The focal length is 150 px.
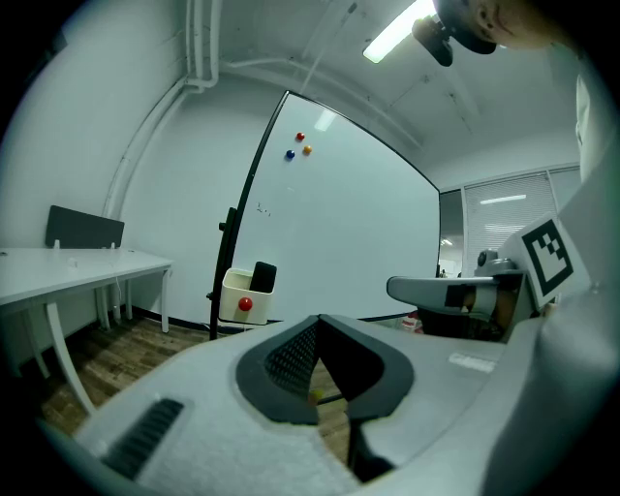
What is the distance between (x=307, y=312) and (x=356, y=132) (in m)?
0.790

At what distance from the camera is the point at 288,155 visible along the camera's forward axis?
44.0 centimetres

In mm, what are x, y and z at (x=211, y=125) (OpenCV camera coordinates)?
(-1151, -1395, 1178)

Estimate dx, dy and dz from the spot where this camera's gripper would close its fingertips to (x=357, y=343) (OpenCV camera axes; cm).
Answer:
(1.6, -0.2, -4.2)

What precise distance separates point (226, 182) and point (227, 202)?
221 millimetres

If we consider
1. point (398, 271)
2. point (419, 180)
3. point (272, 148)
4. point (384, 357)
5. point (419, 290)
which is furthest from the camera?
point (419, 180)

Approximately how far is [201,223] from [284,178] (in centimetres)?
129.0

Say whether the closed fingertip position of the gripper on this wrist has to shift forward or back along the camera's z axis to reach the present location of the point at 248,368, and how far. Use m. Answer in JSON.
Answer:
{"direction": "back", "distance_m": 0.063}

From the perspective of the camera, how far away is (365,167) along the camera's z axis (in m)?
0.573

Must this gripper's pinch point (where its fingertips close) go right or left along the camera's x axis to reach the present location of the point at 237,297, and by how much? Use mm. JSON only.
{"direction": "left", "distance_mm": 173}

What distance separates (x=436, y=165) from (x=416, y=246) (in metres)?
2.286

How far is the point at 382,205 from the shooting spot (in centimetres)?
60.5

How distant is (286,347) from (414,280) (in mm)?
116

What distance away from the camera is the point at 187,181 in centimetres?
115.0

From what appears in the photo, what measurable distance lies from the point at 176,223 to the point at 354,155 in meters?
1.641

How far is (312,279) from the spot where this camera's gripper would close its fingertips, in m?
0.370

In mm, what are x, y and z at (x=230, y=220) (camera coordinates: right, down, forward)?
(-230, -76, 373)

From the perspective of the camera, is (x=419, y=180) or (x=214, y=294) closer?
(x=214, y=294)

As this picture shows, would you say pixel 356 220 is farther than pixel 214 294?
Yes

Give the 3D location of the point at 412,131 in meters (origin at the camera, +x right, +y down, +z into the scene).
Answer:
(1.794, -2.101, 1.917)

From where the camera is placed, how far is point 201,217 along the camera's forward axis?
124.1 centimetres

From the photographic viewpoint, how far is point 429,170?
1.916 meters

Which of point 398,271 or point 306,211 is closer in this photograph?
point 306,211

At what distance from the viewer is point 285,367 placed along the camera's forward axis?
0.064 m

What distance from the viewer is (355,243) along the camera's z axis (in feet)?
1.782

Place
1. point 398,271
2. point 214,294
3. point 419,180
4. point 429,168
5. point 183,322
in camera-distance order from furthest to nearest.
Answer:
point 429,168 → point 183,322 → point 419,180 → point 398,271 → point 214,294

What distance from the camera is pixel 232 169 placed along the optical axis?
1329 millimetres
